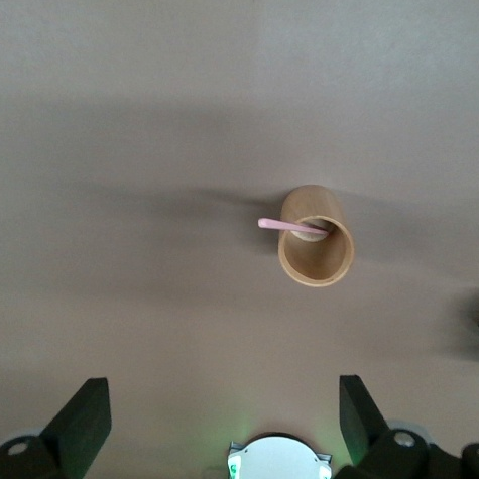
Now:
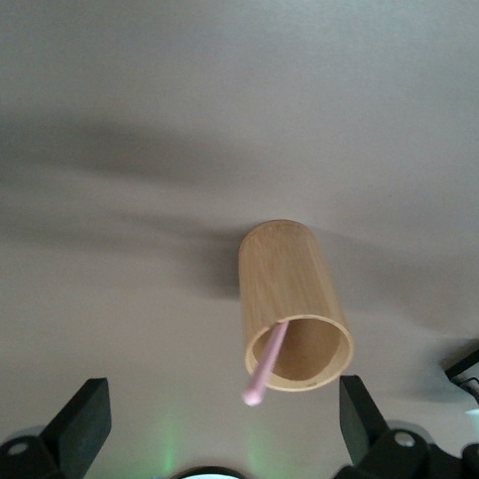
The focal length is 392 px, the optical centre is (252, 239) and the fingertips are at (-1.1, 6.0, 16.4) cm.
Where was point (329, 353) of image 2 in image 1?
[341, 259]
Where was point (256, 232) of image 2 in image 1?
[291, 193]
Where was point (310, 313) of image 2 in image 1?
[317, 216]
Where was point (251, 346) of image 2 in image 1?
[282, 248]
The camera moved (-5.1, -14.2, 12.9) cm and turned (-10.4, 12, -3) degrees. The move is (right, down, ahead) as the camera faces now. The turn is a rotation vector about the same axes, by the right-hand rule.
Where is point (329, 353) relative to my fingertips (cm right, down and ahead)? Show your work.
Same point in image 1: (341, 259)
Lens distortion: small
With the camera's turn undone = (341, 259) rotated by (10.4, -12, 3) degrees = (258, 190)
Shift in y = 190 - 353 = -163 px
Pixels from centre = 190 - 239 = -49 px
Depth = (focal length · move down - pixels from centre · move ahead) / shift = (392 · (-14.2) - (-49) · 12.9) / (-163) = (-5566.4 - (-632.1)) / (-163) = -4934.3 / (-163) = 30.3 cm
Right of the camera = (x - centre x) · depth / focal length = (329 - 252) · 30.3 / 392 = 6.0 cm
Down from the camera = (y - centre y) · depth / focal length = (353 - 239) · 30.3 / 392 = 8.8 cm
From the fingertips = (right, down, depth) - fingertips = (6.0, 8.8, 30.3) - (-1.1, 6.0, 16.4) = (7.1, 2.8, 13.9) cm
Between the fingers? no
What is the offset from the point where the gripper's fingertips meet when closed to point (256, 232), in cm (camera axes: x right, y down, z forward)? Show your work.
Same point in image 1: (291, 193)
Lens distortion: small
With the camera's turn undone = (291, 193) rotated by (10.4, -12, 3) degrees = (213, 118)
Shift in y = 118 - 232 = -114 px
Pixels from centre = 118 - 239 = -121 px
Depth = (focal length · move down - pixels from centre · move ahead) / shift = (392 · (-14.2) - (-121) · 12.9) / (-114) = (-5566.4 - (-1560.9)) / (-114) = -4005.5 / (-114) = 35.1 cm
Right of the camera = (x - centre x) · depth / focal length = (256 - 252) · 35.1 / 392 = 0.4 cm
Down from the camera = (y - centre y) · depth / focal length = (232 - 239) · 35.1 / 392 = -0.6 cm
From the fingertips = (right, down, depth) - fingertips = (0.4, -0.6, 35.1) - (-1.1, 6.0, 16.4) = (1.5, -6.6, 18.7) cm
Between the fingers? no
